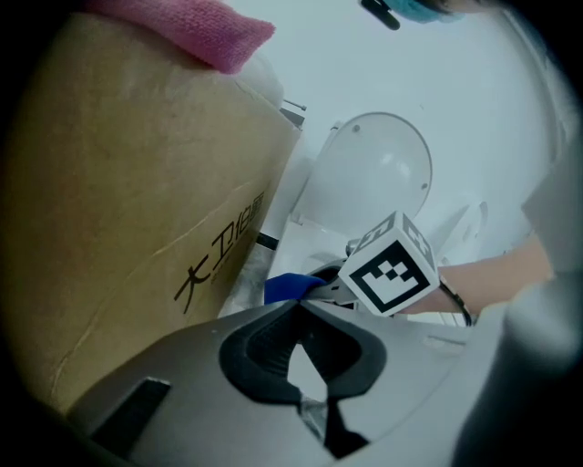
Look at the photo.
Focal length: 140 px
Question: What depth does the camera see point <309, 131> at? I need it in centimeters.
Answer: 48.5

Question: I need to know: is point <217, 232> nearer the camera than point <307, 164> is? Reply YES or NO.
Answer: YES

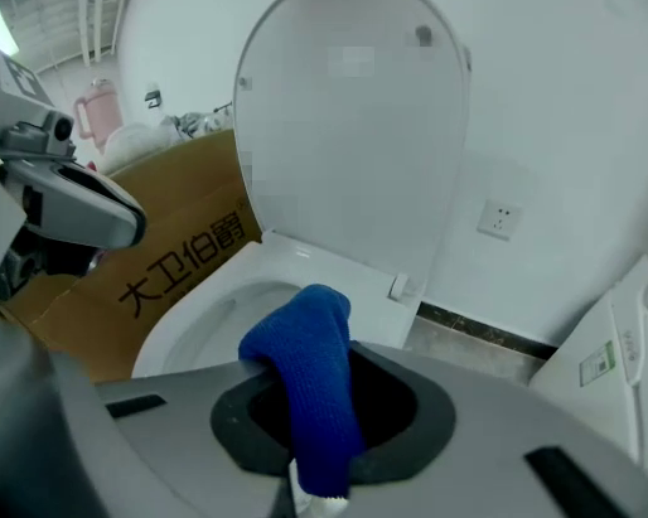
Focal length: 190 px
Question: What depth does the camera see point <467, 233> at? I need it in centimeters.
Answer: 39.4

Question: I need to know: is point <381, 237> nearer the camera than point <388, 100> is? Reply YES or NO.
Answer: NO

